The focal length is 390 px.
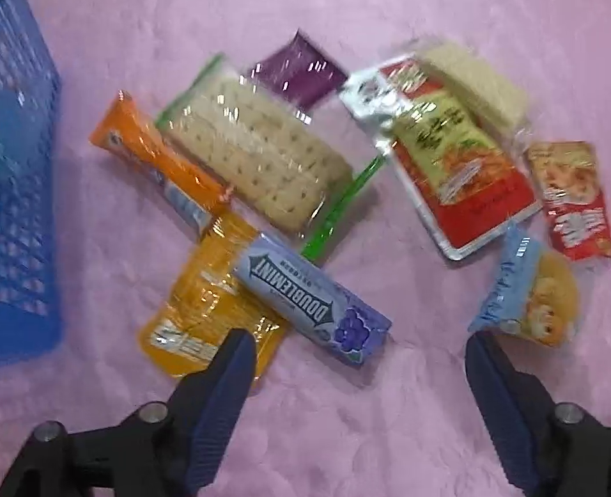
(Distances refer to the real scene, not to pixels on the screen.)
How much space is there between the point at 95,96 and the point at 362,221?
194 millimetres

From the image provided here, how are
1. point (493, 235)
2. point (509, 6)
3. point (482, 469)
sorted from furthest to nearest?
point (509, 6) → point (493, 235) → point (482, 469)

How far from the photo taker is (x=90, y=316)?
18.5 cm

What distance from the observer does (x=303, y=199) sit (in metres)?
0.198

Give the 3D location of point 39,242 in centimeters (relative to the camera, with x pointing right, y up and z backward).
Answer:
(-14.1, 0.1, -17.2)

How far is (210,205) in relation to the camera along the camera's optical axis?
0.192 metres

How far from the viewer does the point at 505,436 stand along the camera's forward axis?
7.5 cm

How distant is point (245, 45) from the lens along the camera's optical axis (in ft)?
0.769

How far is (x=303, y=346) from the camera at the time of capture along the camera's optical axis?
7.25 inches

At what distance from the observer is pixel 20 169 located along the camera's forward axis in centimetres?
15.6

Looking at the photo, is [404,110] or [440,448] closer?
[440,448]

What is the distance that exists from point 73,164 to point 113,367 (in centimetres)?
12.4

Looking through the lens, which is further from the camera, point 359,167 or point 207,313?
point 359,167

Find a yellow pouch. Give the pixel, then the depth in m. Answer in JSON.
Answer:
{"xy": [204, 308], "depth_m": 0.185}

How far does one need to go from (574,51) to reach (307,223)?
0.280m

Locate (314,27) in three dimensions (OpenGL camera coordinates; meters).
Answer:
(0.002, 0.150, -0.240)

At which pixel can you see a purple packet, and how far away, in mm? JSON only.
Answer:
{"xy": [297, 71], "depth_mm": 224}

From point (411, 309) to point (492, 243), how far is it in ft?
0.200

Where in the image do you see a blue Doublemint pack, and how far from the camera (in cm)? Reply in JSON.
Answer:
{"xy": [313, 299], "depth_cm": 17.9}

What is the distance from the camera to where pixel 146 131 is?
0.188 m

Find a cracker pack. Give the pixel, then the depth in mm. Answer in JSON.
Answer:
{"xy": [255, 148], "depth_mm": 200}

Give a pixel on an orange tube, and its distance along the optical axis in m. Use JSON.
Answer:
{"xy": [160, 161], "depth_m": 0.187}
